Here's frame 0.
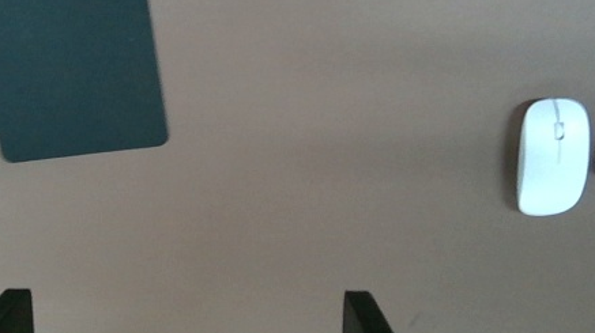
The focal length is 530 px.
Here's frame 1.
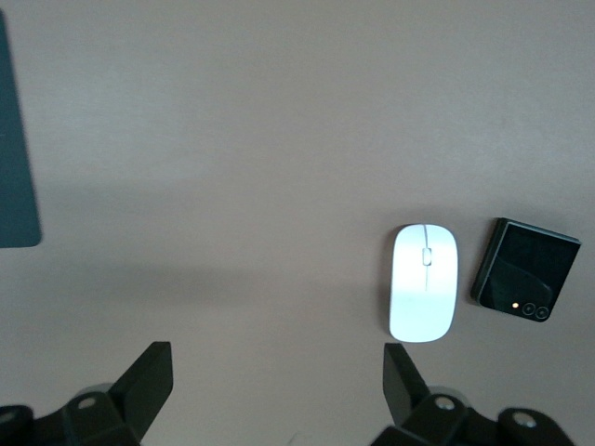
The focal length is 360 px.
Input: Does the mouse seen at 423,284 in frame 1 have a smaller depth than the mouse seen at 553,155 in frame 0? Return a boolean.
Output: True
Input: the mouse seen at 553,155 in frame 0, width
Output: ~2.5 inches.
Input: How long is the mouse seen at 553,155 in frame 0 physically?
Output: ~4.4 inches.
